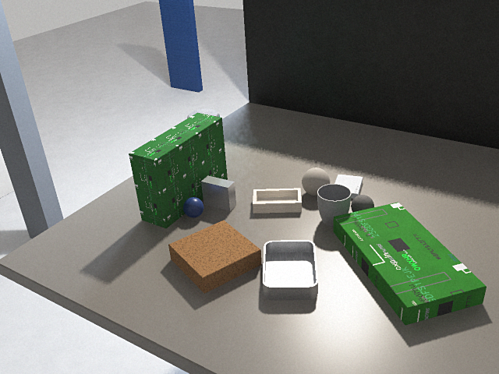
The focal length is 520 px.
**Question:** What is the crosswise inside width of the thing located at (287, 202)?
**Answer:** 4.2 centimetres

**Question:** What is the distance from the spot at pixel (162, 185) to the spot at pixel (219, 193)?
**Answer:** 12.4 centimetres

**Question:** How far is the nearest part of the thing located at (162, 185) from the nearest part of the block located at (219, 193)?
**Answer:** 1.1 centimetres

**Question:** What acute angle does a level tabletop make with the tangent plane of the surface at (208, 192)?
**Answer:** 90°

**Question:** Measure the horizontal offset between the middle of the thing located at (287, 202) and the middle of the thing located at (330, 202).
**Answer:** 12.1 centimetres

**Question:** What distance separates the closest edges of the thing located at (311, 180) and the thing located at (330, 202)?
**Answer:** 4.5 centimetres

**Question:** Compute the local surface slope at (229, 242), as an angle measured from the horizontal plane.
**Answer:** 0°

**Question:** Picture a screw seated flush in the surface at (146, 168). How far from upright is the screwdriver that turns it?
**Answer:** 90°

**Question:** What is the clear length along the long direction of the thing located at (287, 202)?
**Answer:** 8.3 centimetres

